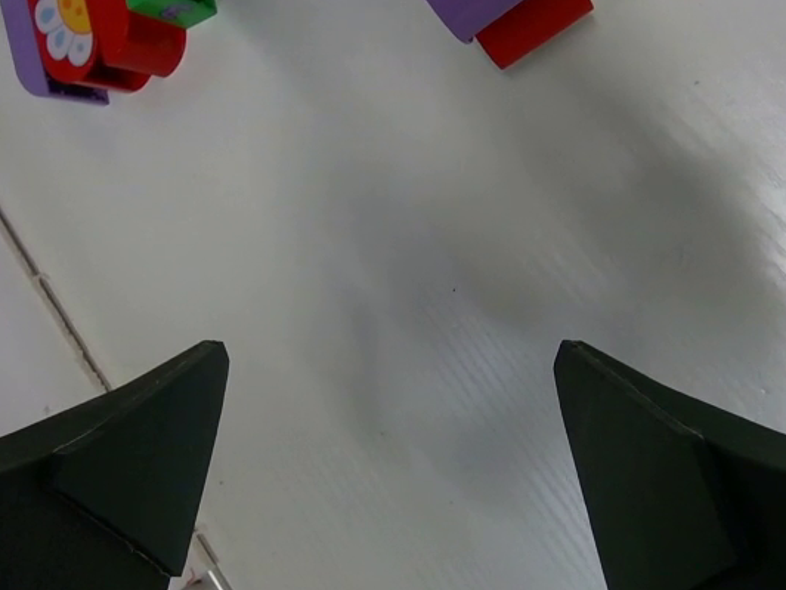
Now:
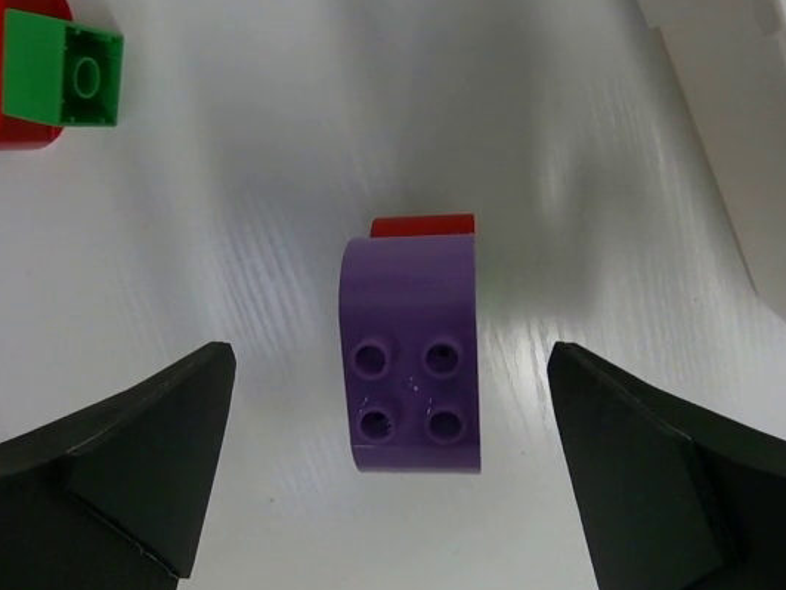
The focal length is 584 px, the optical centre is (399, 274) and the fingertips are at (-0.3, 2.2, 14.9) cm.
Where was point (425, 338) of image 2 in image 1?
out of view
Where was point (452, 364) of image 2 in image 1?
out of view
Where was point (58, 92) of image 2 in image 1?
out of view
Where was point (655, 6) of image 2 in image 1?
out of view
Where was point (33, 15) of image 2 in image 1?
out of view
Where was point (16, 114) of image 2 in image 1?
[137, 7]
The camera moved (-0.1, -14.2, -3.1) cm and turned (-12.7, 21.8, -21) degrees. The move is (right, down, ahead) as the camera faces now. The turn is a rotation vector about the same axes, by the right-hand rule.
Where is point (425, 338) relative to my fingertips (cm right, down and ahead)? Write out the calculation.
Match in image 1: out of view, so can't triangulate
Depth by eye ≈ 13.2 cm
Right of the camera = (x - centre x) × depth / focal length = (425 - 399) × 13.2 / 584 = 0.6 cm
Down from the camera = (y - centre y) × depth / focal length = (338 - 274) × 13.2 / 584 = 1.4 cm
Offset = (right, down, depth) - fingertips = (0.6, 1.4, 13.2) - (-0.3, 2.2, 14.9) = (0.9, -0.8, -1.7) cm
Between the fingers? maybe
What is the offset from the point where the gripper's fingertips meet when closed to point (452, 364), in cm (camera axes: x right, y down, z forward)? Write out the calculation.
Match in image 1: out of view, so can't triangulate
Depth by eye ≈ 13.3 cm
Right of the camera = (x - centre x) × depth / focal length = (452 - 399) × 13.3 / 584 = 1.2 cm
Down from the camera = (y - centre y) × depth / focal length = (364 - 274) × 13.3 / 584 = 2.0 cm
Offset = (right, down, depth) - fingertips = (1.2, 2.0, 13.3) - (-0.3, 2.2, 14.9) = (1.5, -0.2, -1.6) cm
Between the fingers? maybe
